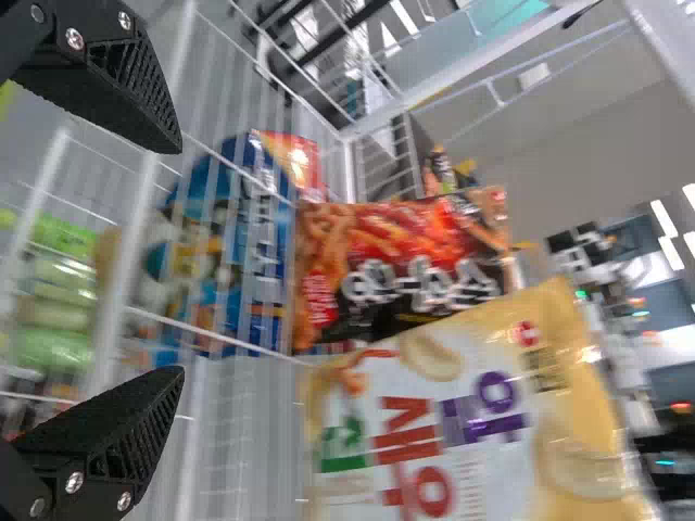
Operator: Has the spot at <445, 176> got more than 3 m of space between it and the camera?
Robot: Nope.
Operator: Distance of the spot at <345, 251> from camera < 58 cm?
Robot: Yep.
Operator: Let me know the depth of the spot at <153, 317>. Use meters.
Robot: That's 0.273 m.
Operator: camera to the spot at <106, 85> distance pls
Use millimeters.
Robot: Somewhere near 115 mm.
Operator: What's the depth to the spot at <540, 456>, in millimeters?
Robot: I'd estimate 249 mm.
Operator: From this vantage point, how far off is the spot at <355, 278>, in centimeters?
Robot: That's 36.2 cm.
